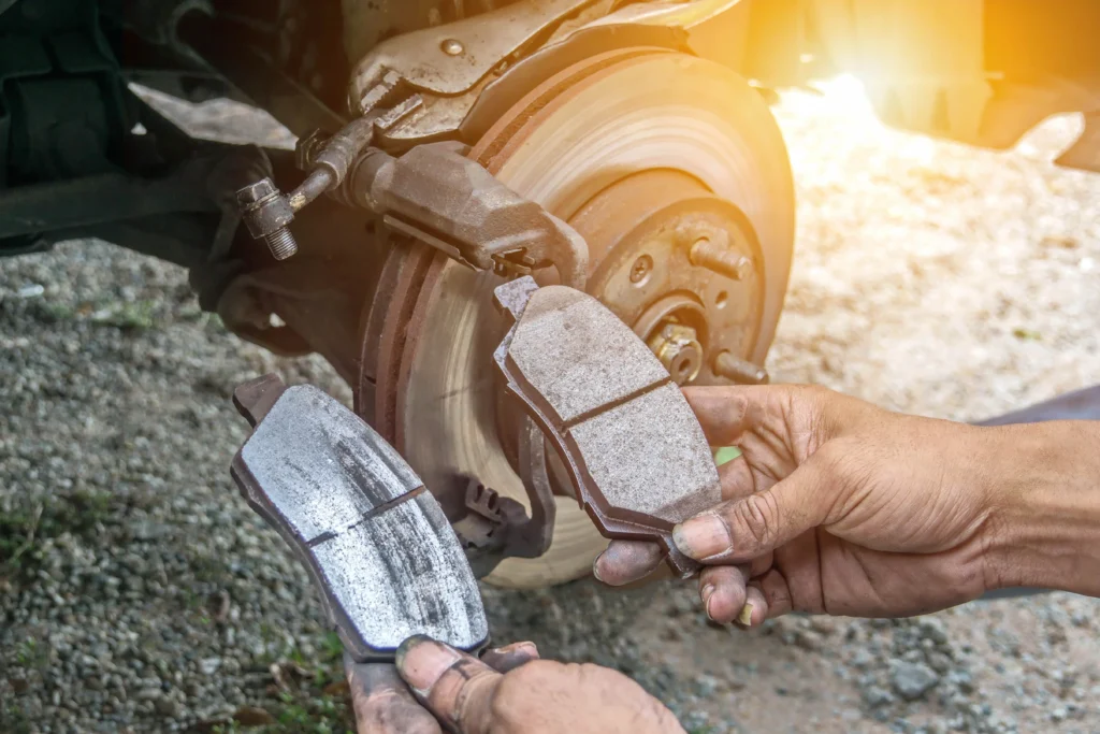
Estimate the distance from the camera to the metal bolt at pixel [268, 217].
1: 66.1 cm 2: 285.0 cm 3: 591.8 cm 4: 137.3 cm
1
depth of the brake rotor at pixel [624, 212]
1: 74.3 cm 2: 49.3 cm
1
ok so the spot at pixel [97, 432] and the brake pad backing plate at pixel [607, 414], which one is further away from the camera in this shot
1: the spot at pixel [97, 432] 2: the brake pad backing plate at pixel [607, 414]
1
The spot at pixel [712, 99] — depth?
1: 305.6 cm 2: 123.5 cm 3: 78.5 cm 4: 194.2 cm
3
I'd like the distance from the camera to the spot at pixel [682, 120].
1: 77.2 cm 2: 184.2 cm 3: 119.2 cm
1
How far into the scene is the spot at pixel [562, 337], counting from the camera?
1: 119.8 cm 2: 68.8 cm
2
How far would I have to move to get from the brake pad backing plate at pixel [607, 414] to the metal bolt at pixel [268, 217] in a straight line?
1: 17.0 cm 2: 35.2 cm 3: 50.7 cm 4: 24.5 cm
1
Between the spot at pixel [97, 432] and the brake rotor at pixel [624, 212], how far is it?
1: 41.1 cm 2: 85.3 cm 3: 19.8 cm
1
